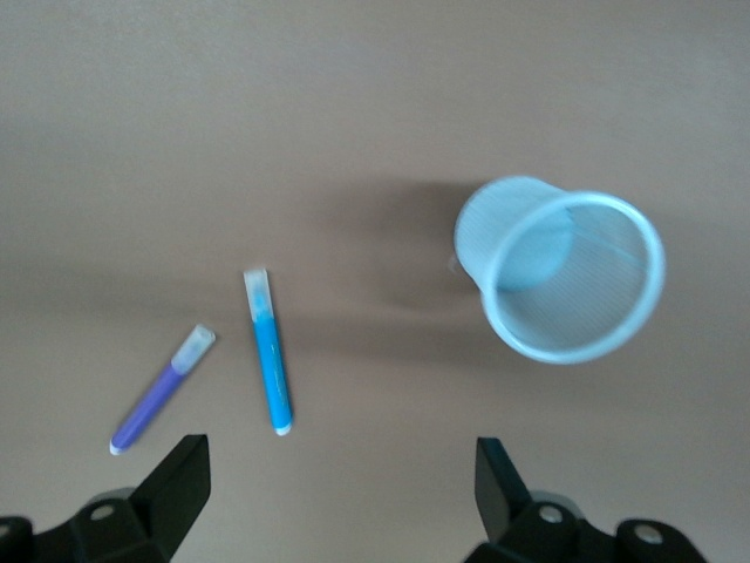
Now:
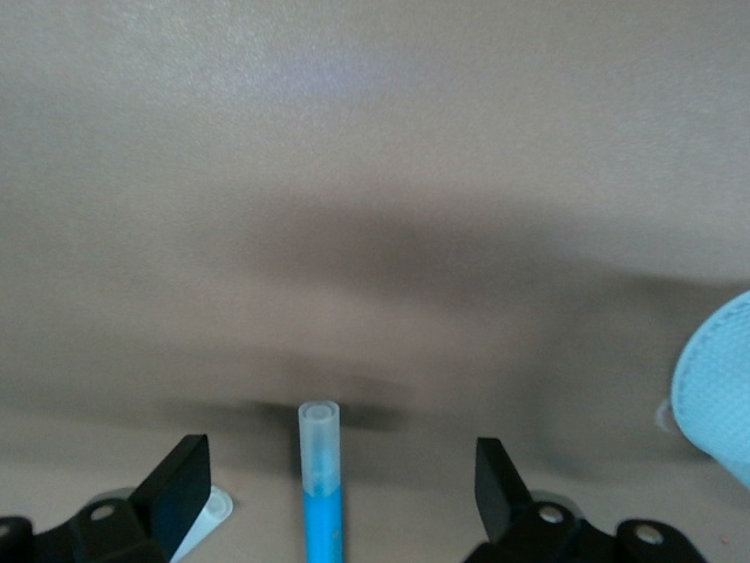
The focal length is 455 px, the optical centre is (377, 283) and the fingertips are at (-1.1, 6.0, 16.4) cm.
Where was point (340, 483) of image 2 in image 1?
[274, 318]
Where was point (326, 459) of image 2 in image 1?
[262, 300]
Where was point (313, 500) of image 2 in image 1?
[258, 325]
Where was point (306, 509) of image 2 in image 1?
[256, 332]
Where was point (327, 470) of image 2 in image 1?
[263, 307]
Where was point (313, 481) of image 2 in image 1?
[256, 314]
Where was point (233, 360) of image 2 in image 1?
[206, 248]
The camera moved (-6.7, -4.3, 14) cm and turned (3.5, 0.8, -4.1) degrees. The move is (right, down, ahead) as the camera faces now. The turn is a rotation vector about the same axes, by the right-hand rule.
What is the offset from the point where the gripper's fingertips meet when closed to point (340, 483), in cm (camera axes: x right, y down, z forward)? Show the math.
Match in image 1: (274, 318)
Lens distortion: small
Corrected for the turn = (274, 318) rotated by (-3.5, -0.8, 4.1) degrees = (263, 338)
Parallax in y = 338 - 483 = -145 px
Pixels from centre = 338 - 283 = 55 px
Depth = (focal length · move down - pixels from centre · move ahead) / parallax = (455 · (-4.3) - 55 · 14) / (-145) = (-1956.5 - 770) / (-145) = -2726.5 / (-145) = 18.8 cm
Right of the camera = (x - centre x) · depth / focal length = (340 - 377) · 18.8 / 455 = -1.5 cm
Down from the camera = (y - centre y) · depth / focal length = (483 - 283) · 18.8 / 455 = 8.3 cm
From the fingertips = (right, down, depth) - fingertips = (-1.5, 8.3, 18.8) - (-1.1, 6.0, 16.4) = (-0.4, 2.3, 2.4) cm
Would the fingertips close on that exact spot? no
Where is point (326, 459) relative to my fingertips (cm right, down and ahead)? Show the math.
Match in image 1: (262, 300)
Lens distortion: small
Corrected for the turn = (262, 300) rotated by (-3.5, -0.8, 4.1) degrees = (253, 319)
Parallax in y = 319 - 459 = -140 px
Pixels from centre = 319 - 283 = 36 px
Depth = (focal length · move down - pixels from centre · move ahead) / parallax = (455 · (-4.3) - 36 · 14) / (-140) = (-1956.5 - 504) / (-140) = -2460.5 / (-140) = 17.6 cm
Right of the camera = (x - centre x) · depth / focal length = (326 - 377) · 17.6 / 455 = -2.0 cm
Down from the camera = (y - centre y) · depth / focal length = (459 - 283) · 17.6 / 455 = 6.8 cm
From the fingertips = (right, down, depth) - fingertips = (-2.0, 6.8, 17.6) - (-1.1, 6.0, 16.4) = (-0.9, 0.8, 1.2) cm
Would the fingertips close on that exact spot? maybe
